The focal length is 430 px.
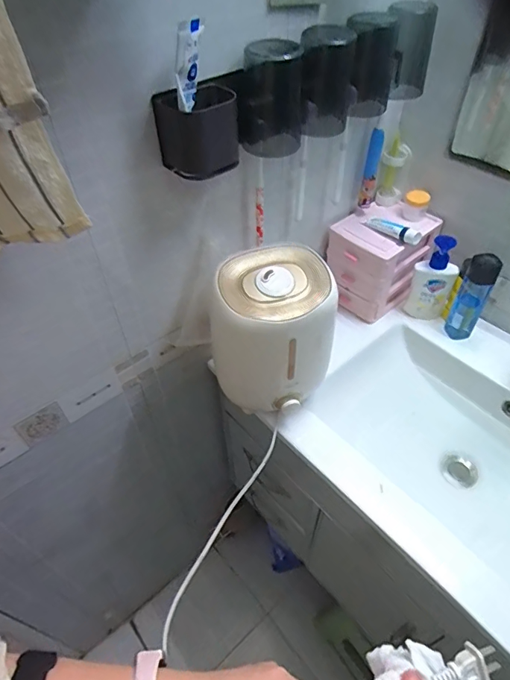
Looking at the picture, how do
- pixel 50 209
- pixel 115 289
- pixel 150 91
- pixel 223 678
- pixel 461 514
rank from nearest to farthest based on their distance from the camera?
pixel 223 678
pixel 50 209
pixel 150 91
pixel 115 289
pixel 461 514

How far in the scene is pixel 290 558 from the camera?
1.298 metres

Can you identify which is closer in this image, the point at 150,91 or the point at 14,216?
the point at 14,216

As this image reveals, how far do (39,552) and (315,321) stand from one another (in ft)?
2.184

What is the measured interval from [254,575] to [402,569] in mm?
446

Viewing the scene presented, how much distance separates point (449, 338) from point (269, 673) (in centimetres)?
63.4

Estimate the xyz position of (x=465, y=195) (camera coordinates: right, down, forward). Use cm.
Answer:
(36.0, -24.7, 74.1)

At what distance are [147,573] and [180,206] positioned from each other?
896mm

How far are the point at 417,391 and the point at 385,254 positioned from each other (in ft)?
0.839

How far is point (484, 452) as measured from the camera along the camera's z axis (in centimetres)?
74.9

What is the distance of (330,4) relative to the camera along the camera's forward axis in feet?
1.742

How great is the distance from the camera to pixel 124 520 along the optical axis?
0.917 meters

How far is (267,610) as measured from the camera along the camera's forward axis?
127.8 centimetres

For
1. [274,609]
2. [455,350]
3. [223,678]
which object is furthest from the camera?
[274,609]

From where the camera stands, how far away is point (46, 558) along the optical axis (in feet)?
2.653

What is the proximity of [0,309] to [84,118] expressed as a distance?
21.7 centimetres

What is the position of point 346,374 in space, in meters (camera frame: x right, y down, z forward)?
(0.165, 0.063, 0.785)

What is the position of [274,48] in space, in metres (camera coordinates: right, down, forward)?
(0.022, -0.321, 0.476)

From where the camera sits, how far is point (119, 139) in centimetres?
45.3

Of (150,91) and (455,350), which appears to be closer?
(150,91)

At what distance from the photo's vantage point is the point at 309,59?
46.8 centimetres

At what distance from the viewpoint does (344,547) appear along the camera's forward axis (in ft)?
3.548

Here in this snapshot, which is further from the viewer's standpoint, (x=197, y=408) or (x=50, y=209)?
(x=197, y=408)
